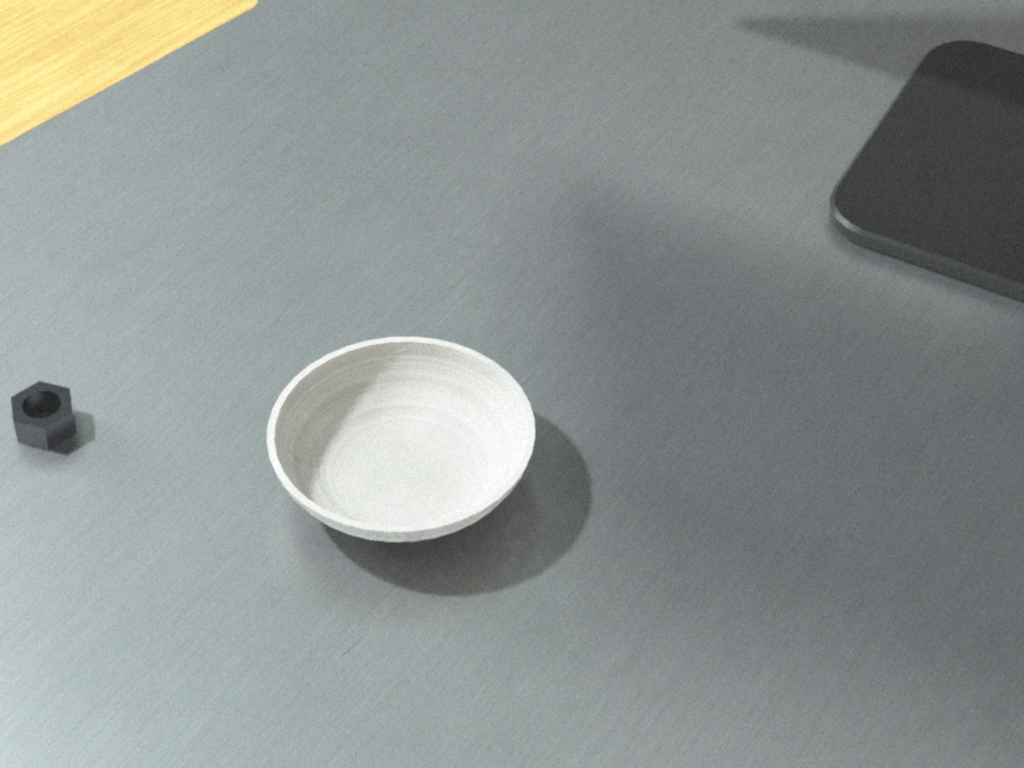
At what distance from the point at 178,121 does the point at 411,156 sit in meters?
0.122

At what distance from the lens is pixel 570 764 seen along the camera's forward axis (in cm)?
86.1

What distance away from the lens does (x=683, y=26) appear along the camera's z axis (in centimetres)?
119.2

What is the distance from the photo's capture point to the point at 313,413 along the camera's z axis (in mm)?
971

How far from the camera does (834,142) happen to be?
1124 mm

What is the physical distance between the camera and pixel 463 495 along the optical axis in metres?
0.952

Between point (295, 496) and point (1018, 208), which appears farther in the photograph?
point (1018, 208)

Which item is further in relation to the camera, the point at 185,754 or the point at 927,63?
the point at 927,63

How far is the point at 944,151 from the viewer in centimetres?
110.3

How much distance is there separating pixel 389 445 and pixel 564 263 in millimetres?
144

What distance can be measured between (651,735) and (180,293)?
1.072ft

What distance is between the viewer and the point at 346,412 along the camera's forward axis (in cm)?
97.9

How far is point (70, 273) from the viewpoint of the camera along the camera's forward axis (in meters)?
1.056

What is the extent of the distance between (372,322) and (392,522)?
0.126 meters

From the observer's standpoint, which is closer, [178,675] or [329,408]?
[178,675]

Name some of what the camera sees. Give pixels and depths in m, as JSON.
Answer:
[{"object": "bowl", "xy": [401, 438], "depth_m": 0.976}]

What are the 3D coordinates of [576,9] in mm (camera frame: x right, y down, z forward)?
(35, -201, 1203)

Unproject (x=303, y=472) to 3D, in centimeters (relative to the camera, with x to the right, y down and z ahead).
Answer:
(-8.9, 3.8, 95.2)
